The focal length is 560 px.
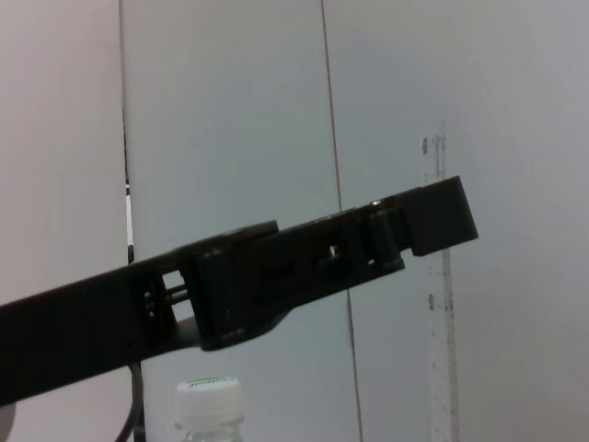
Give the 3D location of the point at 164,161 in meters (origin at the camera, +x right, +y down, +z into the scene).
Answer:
(-0.194, -0.086, 0.795)

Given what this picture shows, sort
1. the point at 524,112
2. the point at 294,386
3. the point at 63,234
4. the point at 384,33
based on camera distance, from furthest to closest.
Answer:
the point at 63,234 → the point at 294,386 → the point at 384,33 → the point at 524,112

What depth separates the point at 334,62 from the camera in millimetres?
578

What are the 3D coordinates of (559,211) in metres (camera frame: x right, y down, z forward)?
(0.193, -0.008, 0.421)

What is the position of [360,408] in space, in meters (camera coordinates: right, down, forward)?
(0.058, 0.182, 0.548)

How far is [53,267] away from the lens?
2.475ft

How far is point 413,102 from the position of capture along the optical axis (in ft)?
1.674

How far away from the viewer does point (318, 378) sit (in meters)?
0.587

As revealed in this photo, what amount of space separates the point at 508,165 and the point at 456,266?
0.095m

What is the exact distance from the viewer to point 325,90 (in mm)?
586

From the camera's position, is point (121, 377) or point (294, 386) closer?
point (294, 386)

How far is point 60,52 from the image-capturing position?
797mm

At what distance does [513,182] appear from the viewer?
44.5 centimetres

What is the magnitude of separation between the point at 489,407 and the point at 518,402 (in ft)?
0.085

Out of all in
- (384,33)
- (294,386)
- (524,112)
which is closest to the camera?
(524,112)

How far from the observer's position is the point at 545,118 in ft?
1.405

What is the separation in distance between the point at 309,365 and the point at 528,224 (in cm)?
27.6

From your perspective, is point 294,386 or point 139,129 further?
point 139,129

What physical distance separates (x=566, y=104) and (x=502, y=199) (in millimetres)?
84

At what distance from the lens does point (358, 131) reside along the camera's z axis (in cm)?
55.4

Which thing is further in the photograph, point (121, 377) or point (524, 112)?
point (121, 377)

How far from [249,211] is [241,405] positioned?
1.338 feet

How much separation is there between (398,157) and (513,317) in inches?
6.84
